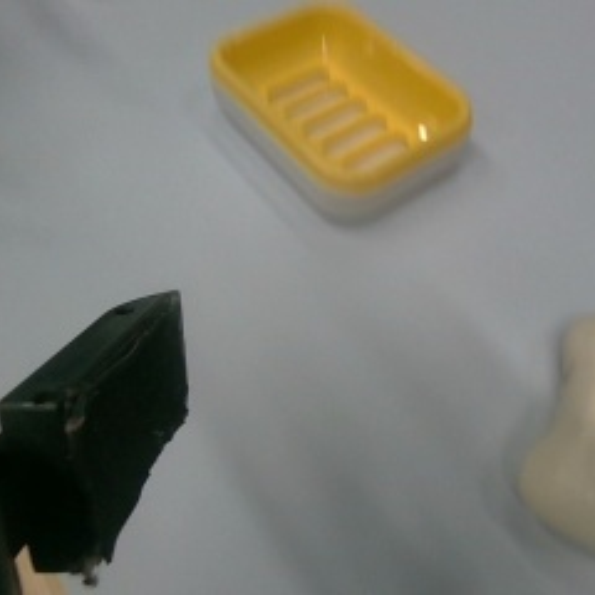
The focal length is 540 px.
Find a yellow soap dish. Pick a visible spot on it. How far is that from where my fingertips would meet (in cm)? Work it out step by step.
Where the fingertips would meet: at (388, 328), depth ≈ 11.2 cm
Yellow soap dish: at (343, 105), depth ≈ 30.3 cm
Ahead = object depth − fingertip depth = 30.3 − 11.2 = 19.1 cm
Right of the fingertips ≈ -1.0 cm
Down from the fingertips ≈ -11.4 cm
Distance = √(ahead² + right² + down²) = √(19.1² + (-1.0)² + (-11.4)²) = 22.3 cm
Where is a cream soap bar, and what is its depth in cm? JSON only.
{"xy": [583, 467], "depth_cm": 19.0}
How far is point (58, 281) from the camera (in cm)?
24.9
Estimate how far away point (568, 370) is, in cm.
21.9
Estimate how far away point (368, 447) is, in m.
0.218
